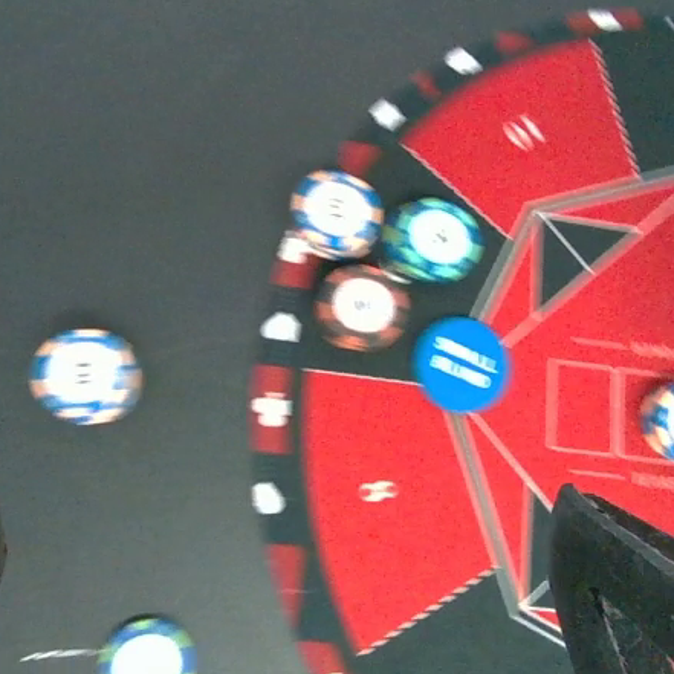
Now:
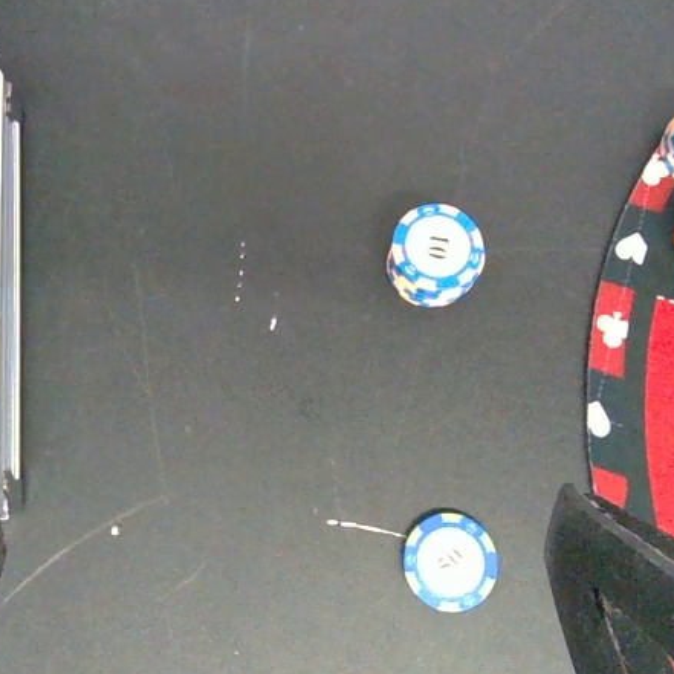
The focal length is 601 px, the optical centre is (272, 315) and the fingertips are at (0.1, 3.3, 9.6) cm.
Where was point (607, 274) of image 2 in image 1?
[258, 356]
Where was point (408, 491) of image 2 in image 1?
[98, 607]
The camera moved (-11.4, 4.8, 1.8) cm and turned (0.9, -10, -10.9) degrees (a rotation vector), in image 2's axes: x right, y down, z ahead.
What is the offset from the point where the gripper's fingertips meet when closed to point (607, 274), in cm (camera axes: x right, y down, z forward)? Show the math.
In image 1: (258, 356)
Lens distortion: small
Without the rotation = (258, 356) rotated by (-0.9, 10, 10.9) degrees = (354, 373)
Shift in x = 354 − 607 = -253 px
Pixels from centre = 354 − 272 = 82 px
Depth = (focal length × move right − pixels from centre × move ahead) / shift = (601 × (-11.4) − 82 × 1.8) / (-253) = (-6851.4 − 147.6) / (-253) = -6999 / (-253) = 27.7 cm
Right of the camera ≈ 15.6 cm
Down from the camera ≈ -1.9 cm
Offset = (right, down, depth) − fingertips = (15.6, -1.9, 27.7) − (0.1, 3.3, 9.6) = (15.5, -5.2, 18.1) cm
If I closed now, would that point be between the fingertips? no
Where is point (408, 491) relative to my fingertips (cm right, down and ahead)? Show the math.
In image 1: (98, 607)
Lens distortion: small
Without the rotation = (98, 607) rotated by (-0.9, 10, 10.9) degrees = (155, 579)
Shift in x = 155 − 408 = -253 px
Pixels from centre = 155 − 272 = -117 px
Depth = (focal length × move right − pixels from centre × move ahead) / shift = (601 × (-11.4) − (-117) × 1.8) / (-253) = (-6851.4 − (-210.6)) / (-253) = -6640.8 / (-253) = 26.2 cm
Right of the camera = (x − centre x) × depth / focal length = (408 − 272) × 26.2 / 601 = 5.9 cm
Down from the camera = (y − centre y) × depth / focal length = (491 − 315) × 26.2 / 601 = 7.7 cm
Offset = (right, down, depth) − fingertips = (5.9, 7.7, 26.2) − (0.1, 3.3, 9.6) = (5.8, 4.4, 16.6) cm
If I closed now, would that point be between the fingertips? no
